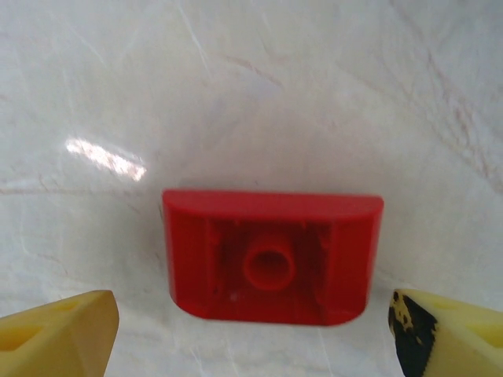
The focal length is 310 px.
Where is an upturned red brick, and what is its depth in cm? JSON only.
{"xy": [270, 254], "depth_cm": 8.3}
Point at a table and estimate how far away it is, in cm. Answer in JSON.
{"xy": [236, 78], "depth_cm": 8.6}
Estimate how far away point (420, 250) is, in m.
0.097
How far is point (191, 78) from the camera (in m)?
0.087
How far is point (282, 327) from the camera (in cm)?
11.0
